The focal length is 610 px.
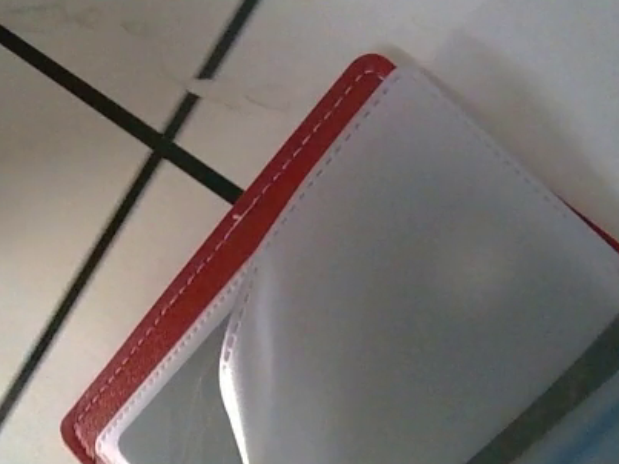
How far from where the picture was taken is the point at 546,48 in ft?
0.383

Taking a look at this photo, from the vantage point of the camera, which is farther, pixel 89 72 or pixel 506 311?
pixel 89 72

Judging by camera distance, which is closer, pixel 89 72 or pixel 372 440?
pixel 372 440

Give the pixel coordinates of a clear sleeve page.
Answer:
[427, 300]

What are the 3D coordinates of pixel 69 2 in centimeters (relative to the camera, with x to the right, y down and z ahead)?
(-5.6, -5.4, 14.2)

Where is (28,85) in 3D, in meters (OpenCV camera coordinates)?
(-0.067, -0.035, 0.143)

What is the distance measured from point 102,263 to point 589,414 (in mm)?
101

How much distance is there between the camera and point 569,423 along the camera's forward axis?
0.347ft

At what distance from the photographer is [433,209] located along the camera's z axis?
0.115m

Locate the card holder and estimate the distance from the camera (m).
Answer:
(212, 269), 0.127 m

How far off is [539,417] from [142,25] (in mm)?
114

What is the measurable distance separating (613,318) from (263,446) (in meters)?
0.067

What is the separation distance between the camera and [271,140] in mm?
127

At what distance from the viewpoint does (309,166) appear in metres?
0.124

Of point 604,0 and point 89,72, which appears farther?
point 89,72

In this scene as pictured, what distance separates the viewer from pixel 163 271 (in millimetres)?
130

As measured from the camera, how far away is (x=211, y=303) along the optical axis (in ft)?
0.413

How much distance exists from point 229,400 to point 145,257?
36 millimetres

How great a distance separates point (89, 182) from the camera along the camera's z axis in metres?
0.136
